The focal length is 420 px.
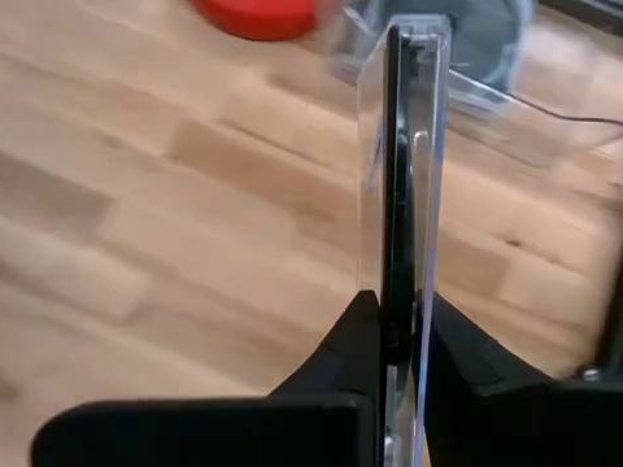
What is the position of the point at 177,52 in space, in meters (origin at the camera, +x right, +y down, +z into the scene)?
(-0.113, -0.154, 0.368)

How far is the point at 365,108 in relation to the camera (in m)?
0.359

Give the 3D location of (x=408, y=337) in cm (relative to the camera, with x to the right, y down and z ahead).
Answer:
(2.0, 2.2, 8.6)

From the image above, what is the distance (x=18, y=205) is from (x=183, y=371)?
18.1 centimetres

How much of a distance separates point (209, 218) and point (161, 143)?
7.5 cm

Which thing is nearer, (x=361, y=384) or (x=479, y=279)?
(x=361, y=384)

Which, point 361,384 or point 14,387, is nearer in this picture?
point 361,384

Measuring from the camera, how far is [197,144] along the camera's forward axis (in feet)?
1.159

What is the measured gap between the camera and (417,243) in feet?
0.274

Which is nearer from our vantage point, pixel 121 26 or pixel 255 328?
pixel 255 328

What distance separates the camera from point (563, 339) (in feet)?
1.054

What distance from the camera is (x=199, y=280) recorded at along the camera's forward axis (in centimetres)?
33.2

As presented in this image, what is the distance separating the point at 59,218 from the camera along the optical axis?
1.119 feet

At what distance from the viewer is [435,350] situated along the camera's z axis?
72 mm

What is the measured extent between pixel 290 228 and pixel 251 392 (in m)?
0.127

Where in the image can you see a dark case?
[400,182]

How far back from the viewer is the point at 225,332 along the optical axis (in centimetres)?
32.4

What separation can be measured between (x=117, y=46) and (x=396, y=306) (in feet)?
1.235
